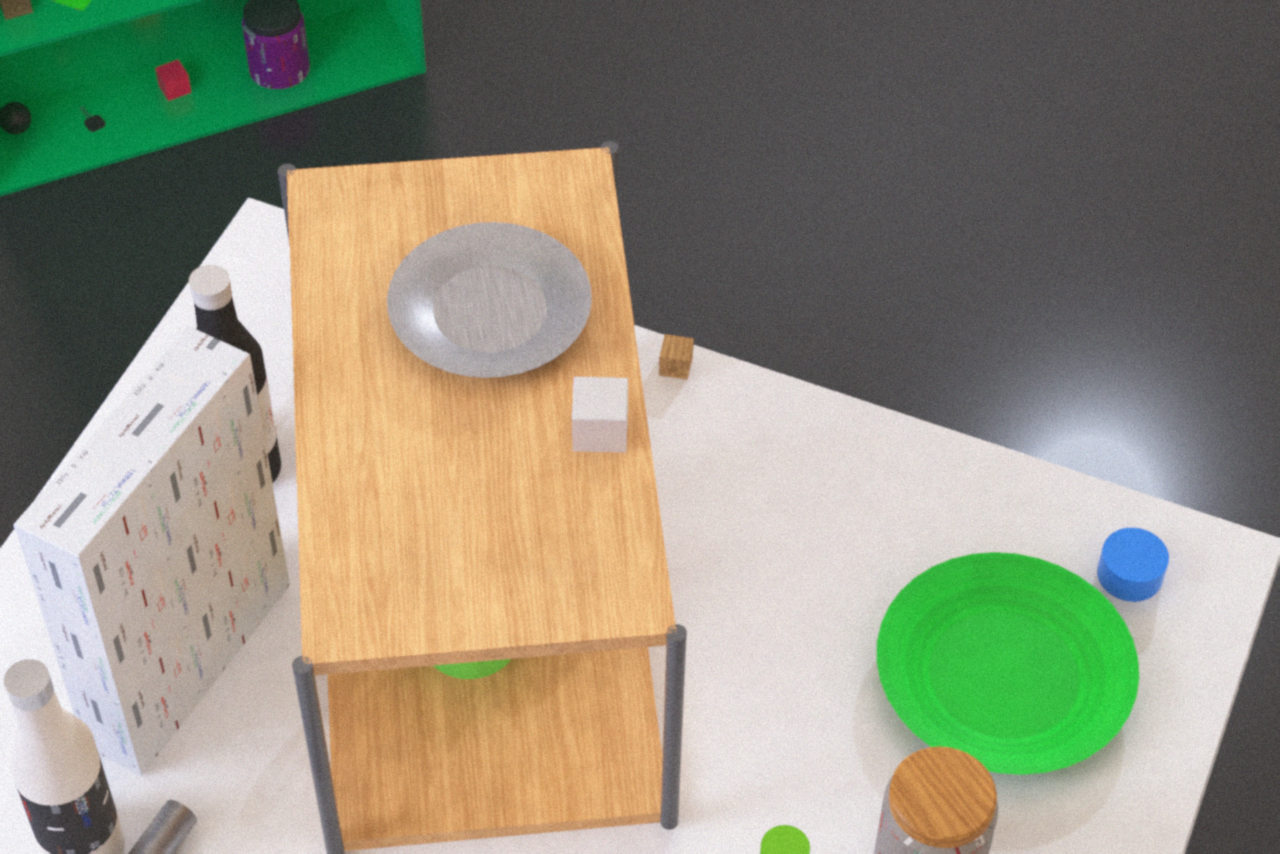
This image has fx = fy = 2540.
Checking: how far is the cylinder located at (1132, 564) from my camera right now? 1.98 meters
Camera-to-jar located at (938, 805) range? 1.74 meters
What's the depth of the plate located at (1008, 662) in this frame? 1.95 meters
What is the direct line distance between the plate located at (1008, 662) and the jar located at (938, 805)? 0.24 meters
